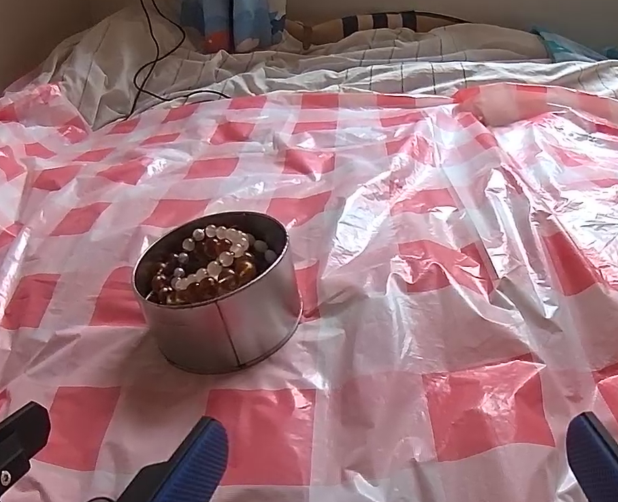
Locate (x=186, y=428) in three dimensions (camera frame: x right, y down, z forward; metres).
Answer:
(-0.064, 0.085, 0.190)

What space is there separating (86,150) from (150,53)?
1.084 ft

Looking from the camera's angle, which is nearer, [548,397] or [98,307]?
[548,397]

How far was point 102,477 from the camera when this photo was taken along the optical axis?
0.170 meters

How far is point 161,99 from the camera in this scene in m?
0.751

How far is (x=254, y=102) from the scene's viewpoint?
2.088 feet

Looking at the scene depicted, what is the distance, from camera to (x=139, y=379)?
8.73 inches

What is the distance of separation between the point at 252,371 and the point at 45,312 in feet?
0.639

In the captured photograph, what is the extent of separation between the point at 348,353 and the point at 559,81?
680mm

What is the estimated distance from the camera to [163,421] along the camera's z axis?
0.195 metres

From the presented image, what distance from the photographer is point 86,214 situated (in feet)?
1.269

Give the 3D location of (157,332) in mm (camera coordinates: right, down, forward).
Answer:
(-88, 43, 225)

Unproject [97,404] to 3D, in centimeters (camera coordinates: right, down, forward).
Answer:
(-12.7, 8.2, 20.9)

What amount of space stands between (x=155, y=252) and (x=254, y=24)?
0.794m

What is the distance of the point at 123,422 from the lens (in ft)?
0.648

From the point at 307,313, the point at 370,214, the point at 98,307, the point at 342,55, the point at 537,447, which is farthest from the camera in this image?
the point at 342,55

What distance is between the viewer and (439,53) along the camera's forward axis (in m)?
0.799

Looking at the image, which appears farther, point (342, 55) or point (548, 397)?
point (342, 55)

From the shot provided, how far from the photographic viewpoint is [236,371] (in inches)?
8.61

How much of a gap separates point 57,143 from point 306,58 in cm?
53.6

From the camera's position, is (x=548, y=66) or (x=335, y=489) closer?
(x=335, y=489)

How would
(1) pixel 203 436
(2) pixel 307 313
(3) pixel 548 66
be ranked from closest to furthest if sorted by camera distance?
(1) pixel 203 436 → (2) pixel 307 313 → (3) pixel 548 66

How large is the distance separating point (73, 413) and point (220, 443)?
157 millimetres
